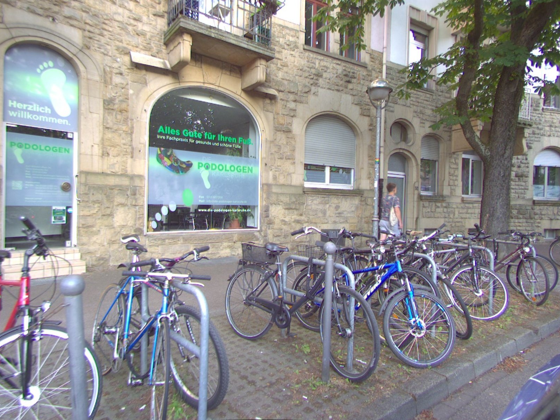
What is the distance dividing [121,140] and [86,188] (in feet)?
3.57

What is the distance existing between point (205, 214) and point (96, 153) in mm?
3041

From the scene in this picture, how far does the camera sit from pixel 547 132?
1388 centimetres

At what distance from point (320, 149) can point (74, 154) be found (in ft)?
20.2

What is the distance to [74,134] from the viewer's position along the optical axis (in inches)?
236

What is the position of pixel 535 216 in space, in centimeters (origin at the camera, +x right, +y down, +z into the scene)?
(973, 25, 1383)

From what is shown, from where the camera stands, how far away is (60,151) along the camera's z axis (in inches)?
232

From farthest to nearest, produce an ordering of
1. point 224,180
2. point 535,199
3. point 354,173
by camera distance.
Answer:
point 535,199, point 354,173, point 224,180

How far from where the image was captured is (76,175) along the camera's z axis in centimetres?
605

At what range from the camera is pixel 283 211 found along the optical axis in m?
8.92

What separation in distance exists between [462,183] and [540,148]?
393cm

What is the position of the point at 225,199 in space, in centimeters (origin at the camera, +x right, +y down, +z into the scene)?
(-126, -23, 793)

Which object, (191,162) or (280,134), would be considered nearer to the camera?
(191,162)

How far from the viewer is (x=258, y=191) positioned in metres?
8.50

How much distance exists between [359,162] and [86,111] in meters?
7.27

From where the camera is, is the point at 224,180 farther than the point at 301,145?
No

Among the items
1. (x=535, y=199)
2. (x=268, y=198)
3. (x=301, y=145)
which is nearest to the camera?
(x=268, y=198)

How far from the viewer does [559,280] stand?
6.99 meters

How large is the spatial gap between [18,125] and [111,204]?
1.87 meters

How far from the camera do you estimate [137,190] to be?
260 inches

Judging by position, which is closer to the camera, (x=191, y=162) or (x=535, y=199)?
(x=191, y=162)

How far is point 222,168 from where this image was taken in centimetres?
786

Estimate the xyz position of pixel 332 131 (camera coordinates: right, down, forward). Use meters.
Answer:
(1.50, -2.17, 10.03)
